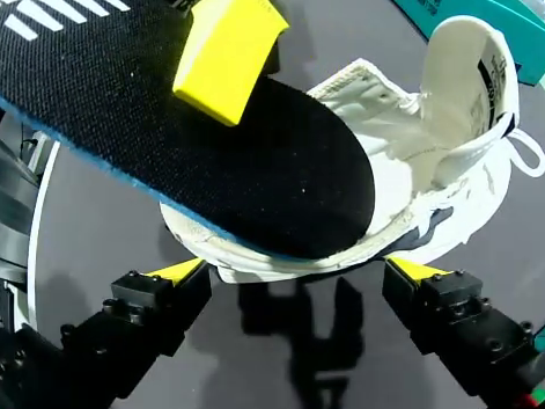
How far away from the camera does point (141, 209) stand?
223 millimetres

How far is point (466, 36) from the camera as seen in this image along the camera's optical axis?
0.193ft

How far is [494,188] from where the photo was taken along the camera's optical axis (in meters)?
0.138

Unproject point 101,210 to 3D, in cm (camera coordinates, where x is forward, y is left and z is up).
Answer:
(22.7, 19.3, -1.3)

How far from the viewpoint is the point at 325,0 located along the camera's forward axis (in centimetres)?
34.1

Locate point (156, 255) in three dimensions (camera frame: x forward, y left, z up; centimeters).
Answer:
(20.5, 10.6, -4.9)

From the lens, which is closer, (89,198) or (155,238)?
(155,238)

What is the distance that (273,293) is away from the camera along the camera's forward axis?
187 mm

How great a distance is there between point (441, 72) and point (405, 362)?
0.213m

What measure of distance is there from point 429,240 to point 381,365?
110mm

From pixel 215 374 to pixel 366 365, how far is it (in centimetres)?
12.1

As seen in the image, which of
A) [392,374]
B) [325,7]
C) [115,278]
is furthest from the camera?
[325,7]

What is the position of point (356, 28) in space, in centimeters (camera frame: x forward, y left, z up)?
(29.8, -12.9, 27.6)

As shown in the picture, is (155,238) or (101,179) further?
(101,179)

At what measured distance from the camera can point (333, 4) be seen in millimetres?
334

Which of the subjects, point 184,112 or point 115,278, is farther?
point 115,278

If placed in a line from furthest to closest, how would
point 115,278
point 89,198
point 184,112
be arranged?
point 89,198 > point 115,278 > point 184,112

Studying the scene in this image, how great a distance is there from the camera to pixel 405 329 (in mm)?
163

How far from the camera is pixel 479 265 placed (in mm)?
168

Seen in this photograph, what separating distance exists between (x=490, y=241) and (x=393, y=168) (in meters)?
0.144

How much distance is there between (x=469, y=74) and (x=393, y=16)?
1.296 feet

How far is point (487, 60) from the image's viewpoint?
57 millimetres

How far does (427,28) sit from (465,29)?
1.165 feet
